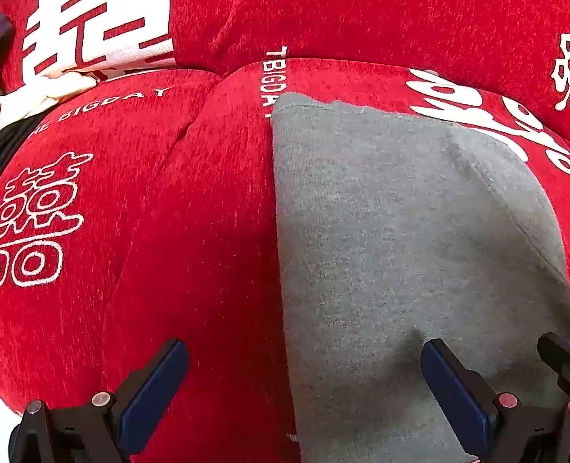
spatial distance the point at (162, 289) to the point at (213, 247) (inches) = 2
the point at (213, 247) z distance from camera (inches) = 8
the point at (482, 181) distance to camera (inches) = 6
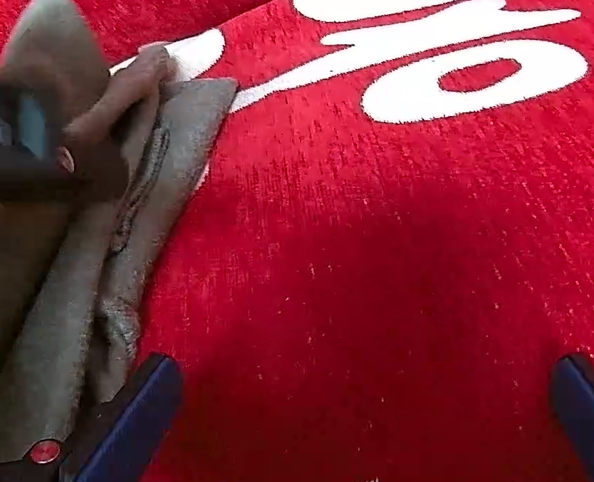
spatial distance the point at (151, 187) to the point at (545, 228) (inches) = 7
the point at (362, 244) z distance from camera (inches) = 6
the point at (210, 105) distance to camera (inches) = 9
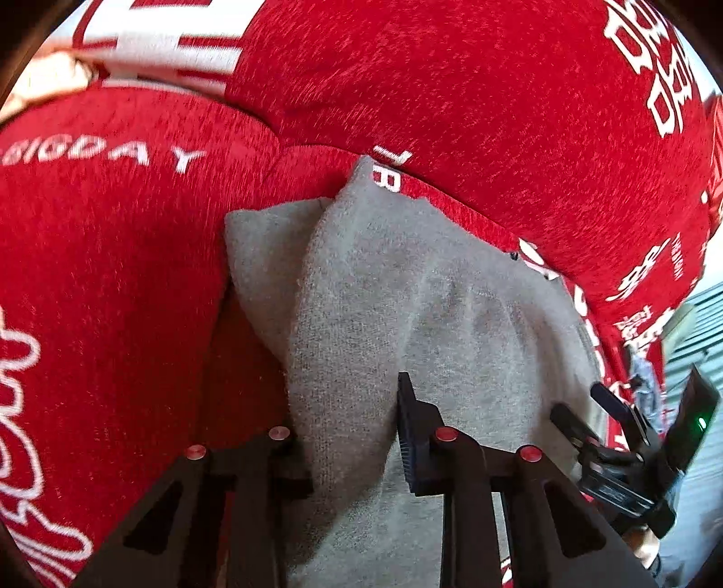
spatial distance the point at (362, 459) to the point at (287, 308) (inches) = 3
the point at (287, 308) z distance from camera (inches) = 6
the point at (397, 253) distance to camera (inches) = 7
